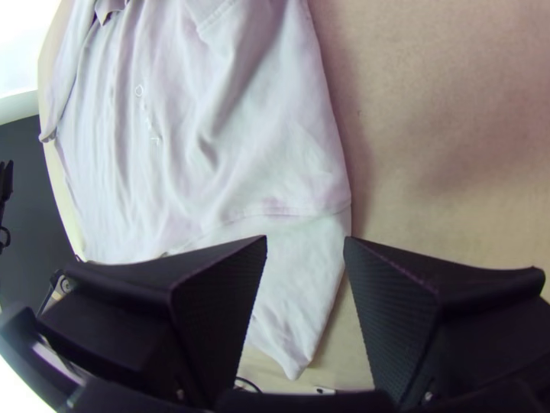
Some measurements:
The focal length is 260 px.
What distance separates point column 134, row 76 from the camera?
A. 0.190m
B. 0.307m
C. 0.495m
A
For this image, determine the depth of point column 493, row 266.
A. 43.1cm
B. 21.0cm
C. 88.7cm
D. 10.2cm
D
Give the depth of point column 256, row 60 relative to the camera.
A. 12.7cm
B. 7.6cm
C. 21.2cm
A
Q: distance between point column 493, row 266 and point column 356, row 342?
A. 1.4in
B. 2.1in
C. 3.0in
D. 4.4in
D
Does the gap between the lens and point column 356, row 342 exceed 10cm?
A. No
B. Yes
B
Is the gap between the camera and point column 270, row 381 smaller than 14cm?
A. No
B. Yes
A
